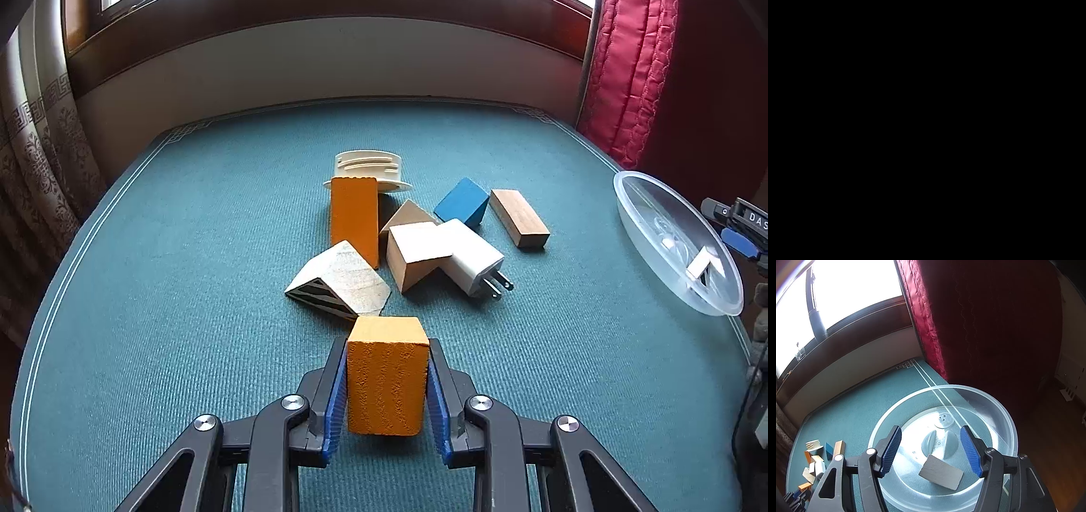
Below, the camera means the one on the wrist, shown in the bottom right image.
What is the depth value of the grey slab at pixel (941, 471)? It's about 12.2 cm away.
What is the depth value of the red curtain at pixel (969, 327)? It's about 24.4 cm away.
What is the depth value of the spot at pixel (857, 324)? It's about 34.2 cm away.
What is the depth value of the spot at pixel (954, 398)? It's about 25.3 cm away.
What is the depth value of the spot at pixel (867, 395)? It's about 36.4 cm away.
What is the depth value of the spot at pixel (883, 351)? It's about 45.6 cm away.
